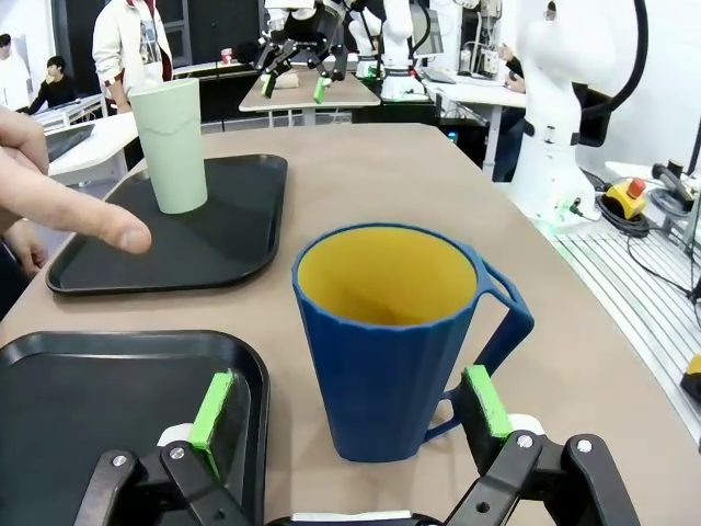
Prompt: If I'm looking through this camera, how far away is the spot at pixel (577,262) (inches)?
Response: Roughly 24.4 in.

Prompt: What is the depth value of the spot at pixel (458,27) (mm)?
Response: Roughly 2629 mm.

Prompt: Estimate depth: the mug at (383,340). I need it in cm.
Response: Roughly 13.1 cm.

